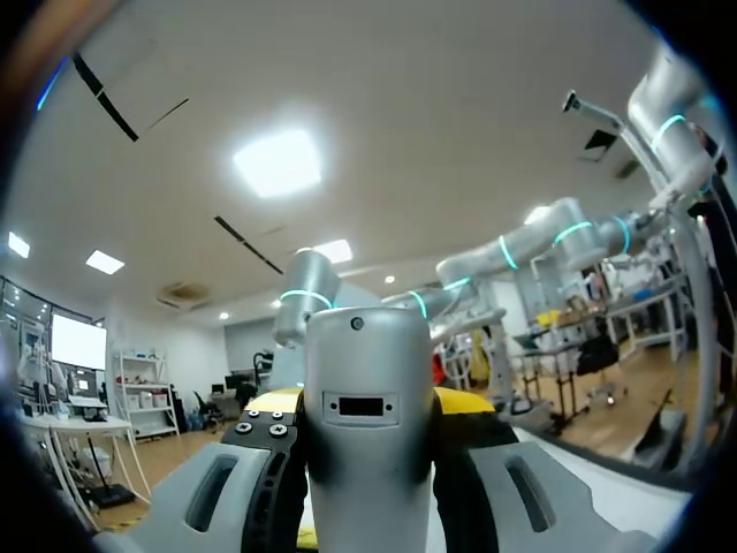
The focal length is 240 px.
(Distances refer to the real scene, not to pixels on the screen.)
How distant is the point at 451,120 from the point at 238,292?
411.7 centimetres

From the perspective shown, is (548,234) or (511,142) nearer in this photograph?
(548,234)

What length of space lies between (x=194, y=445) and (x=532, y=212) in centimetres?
661.3

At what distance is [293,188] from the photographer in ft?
6.843

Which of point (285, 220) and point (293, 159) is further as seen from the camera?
point (285, 220)

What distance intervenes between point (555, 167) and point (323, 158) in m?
2.867

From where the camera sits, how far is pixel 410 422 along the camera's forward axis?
0.236ft

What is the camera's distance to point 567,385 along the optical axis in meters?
2.105

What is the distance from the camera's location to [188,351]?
12.943 ft

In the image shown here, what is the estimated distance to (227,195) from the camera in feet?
6.146

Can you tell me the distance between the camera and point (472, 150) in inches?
78.94

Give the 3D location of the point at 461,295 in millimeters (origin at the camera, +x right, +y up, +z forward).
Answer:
(253, -31, 680)

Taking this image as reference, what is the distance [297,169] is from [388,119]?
2.765 ft

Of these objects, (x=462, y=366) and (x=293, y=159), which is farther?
(x=462, y=366)

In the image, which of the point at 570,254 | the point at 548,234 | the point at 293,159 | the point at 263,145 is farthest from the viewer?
the point at 293,159

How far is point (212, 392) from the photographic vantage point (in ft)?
13.599

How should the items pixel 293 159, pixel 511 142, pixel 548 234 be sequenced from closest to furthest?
pixel 548 234 → pixel 293 159 → pixel 511 142

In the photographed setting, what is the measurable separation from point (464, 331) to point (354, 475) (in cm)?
198.4

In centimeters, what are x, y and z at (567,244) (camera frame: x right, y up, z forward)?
(47.9, 10.0, 46.2)

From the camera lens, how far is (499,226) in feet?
11.974

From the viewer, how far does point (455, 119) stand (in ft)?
5.354

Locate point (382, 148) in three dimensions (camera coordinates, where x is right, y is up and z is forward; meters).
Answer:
(0.075, 1.181, 1.871)

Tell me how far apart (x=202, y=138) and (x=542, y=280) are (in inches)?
221.56
